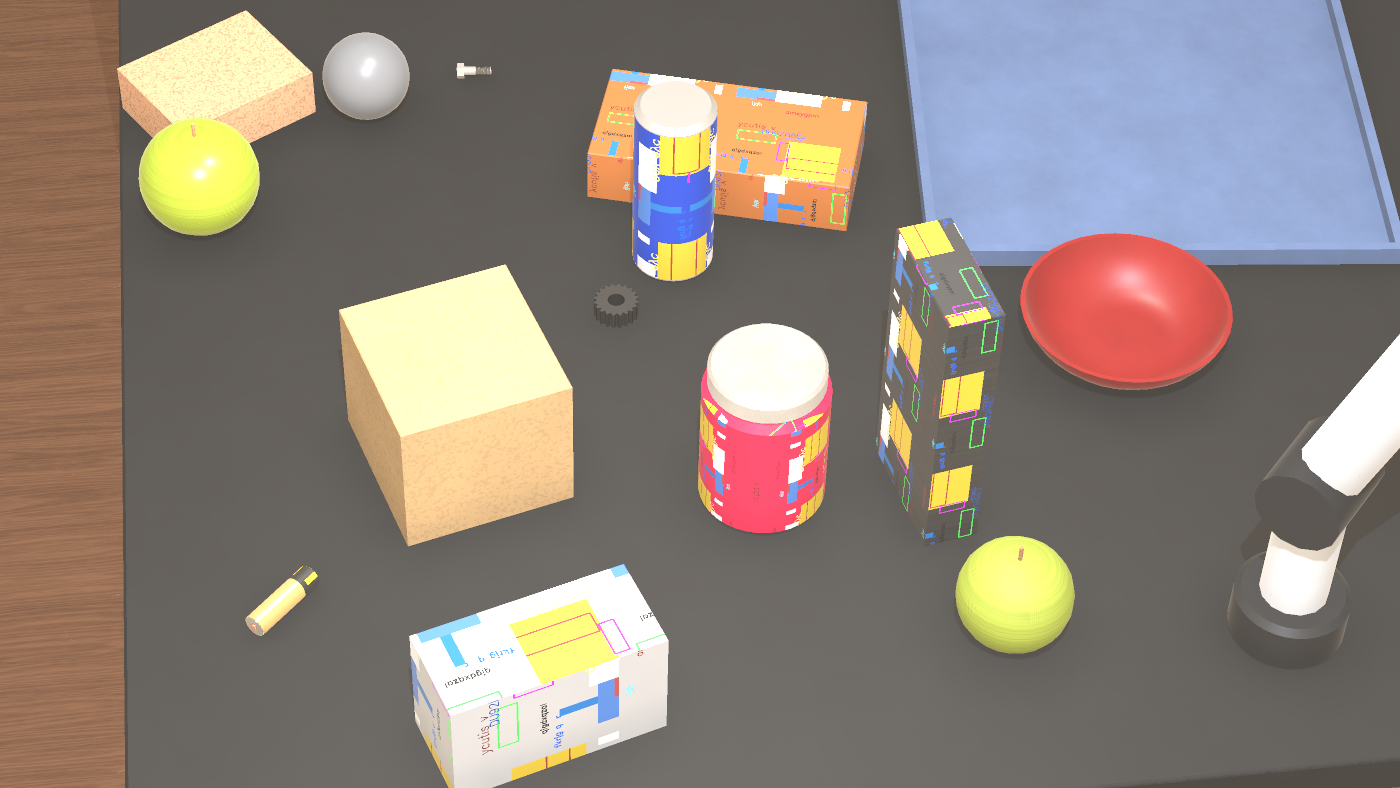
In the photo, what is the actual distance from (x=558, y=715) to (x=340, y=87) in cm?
56.1

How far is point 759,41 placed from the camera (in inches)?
87.46

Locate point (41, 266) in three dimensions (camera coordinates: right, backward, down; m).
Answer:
(-0.692, -3.285, -0.134)

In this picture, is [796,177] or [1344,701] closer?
[1344,701]

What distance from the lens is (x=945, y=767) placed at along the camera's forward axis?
70.18 inches

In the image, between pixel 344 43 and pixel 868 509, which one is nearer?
pixel 868 509

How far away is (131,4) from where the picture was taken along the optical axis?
2234 mm

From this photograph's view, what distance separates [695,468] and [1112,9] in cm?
54.1

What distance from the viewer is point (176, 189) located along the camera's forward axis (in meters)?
2.02

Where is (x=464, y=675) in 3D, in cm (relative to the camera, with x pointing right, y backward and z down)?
(-13.0, -172.0, 15.5)

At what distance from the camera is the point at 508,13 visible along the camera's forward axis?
7.338ft

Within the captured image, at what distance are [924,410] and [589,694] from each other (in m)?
0.27

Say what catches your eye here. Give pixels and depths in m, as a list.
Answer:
- box (458, 404): 1.835 m
- battery (282, 600): 1.839 m

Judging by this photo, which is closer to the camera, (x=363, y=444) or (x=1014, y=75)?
(x=363, y=444)

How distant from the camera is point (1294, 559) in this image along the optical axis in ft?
5.87

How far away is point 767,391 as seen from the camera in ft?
6.00

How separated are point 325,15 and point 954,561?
65.7 centimetres

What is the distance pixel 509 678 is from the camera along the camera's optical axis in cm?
172.0
